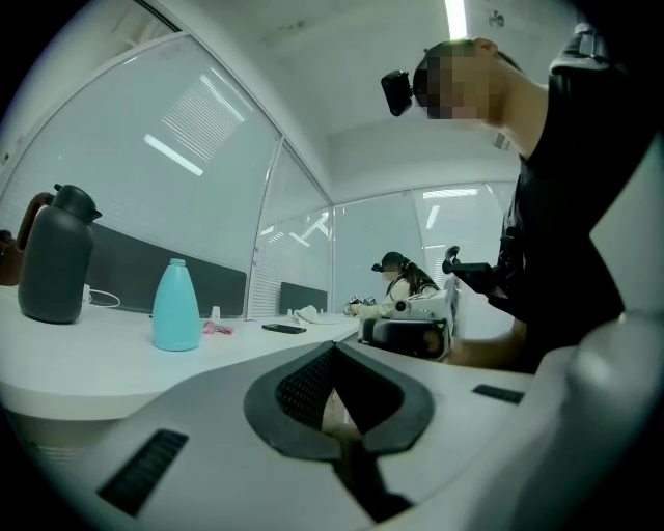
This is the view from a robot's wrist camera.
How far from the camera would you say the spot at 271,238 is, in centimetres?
109.7 cm
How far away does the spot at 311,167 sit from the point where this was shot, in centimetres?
178.0 cm
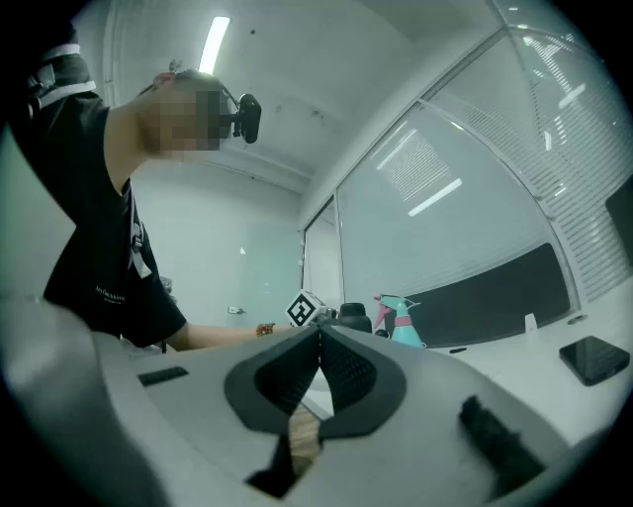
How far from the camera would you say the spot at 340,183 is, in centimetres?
167.8 cm
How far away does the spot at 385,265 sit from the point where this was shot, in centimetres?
89.4 cm
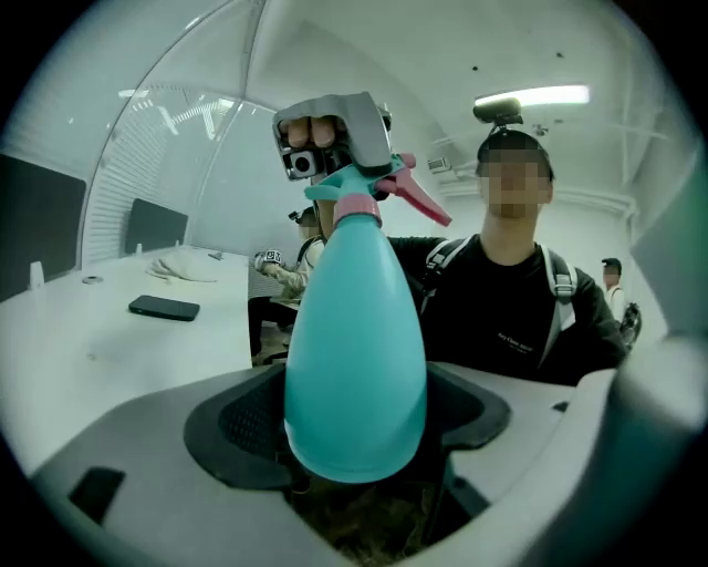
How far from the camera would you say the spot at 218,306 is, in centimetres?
35.2 cm
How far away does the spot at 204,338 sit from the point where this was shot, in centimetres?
22.3 cm
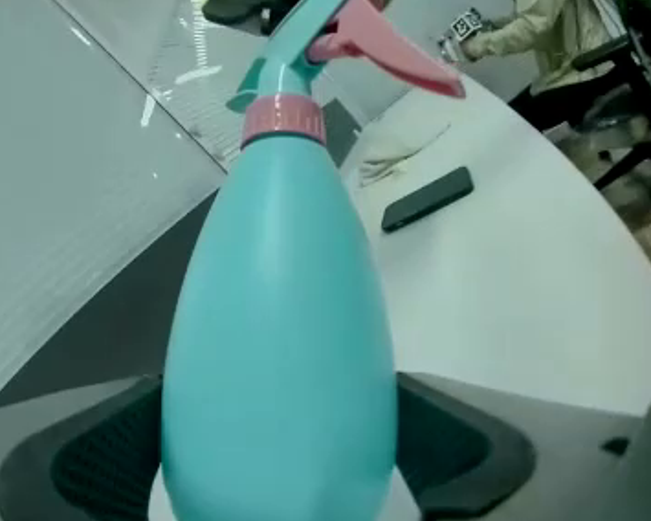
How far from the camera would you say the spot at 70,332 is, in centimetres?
31.5 cm
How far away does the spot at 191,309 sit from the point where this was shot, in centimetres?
6.8 cm
